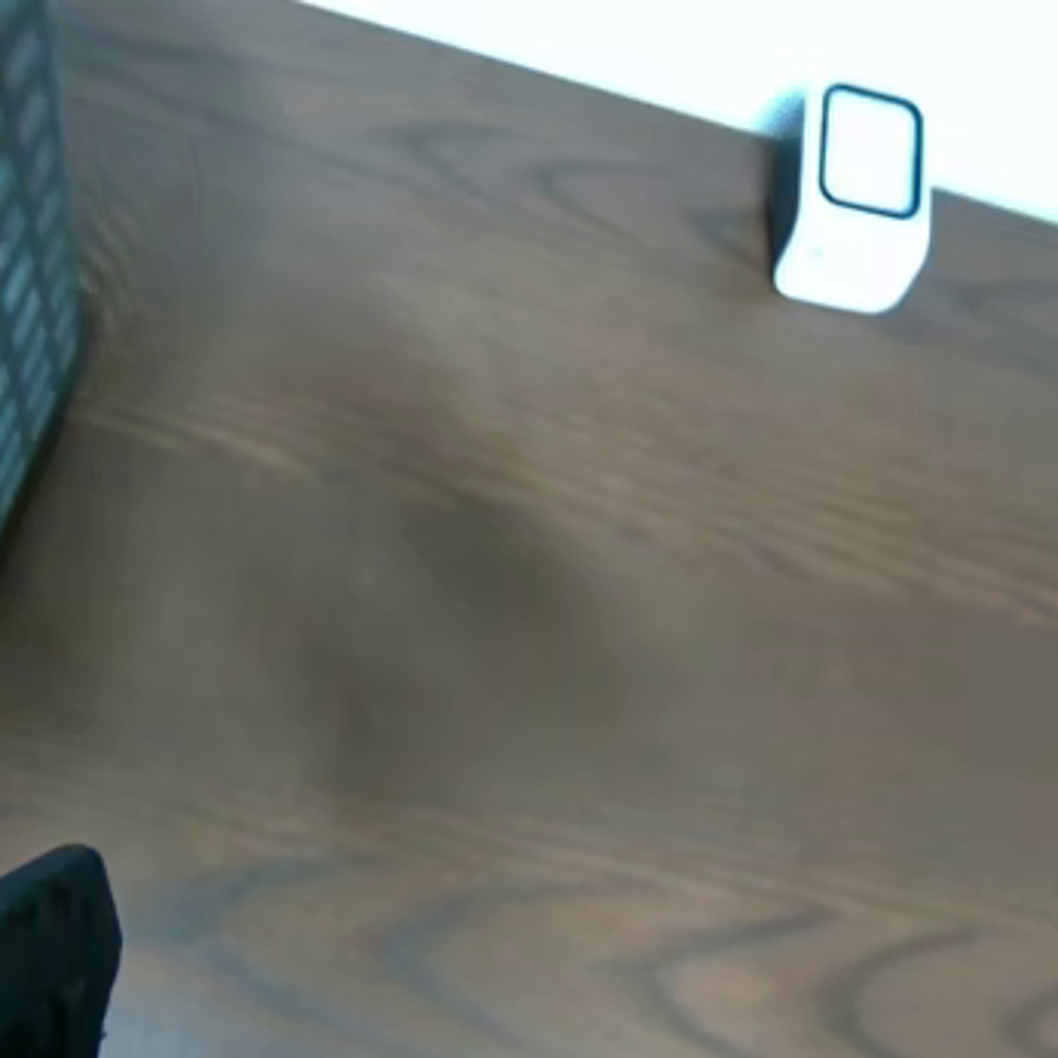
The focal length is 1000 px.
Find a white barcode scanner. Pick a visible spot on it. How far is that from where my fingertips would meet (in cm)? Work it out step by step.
Where the fingertips would meet: at (575, 904), depth ≈ 9.5 cm
White barcode scanner: at (845, 188), depth ≈ 61.1 cm
Ahead = object depth - fingertip depth = 61.1 - 9.5 = 51.6 cm
Right of the fingertips ≈ 16.1 cm
Down from the fingertips ≈ -25.9 cm
Distance = √(ahead² + right² + down²) = √(51.6² + 16.1² + (-25.9)²) = 59.9 cm
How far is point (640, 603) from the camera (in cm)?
52.8
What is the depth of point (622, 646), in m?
0.52
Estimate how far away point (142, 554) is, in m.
0.47
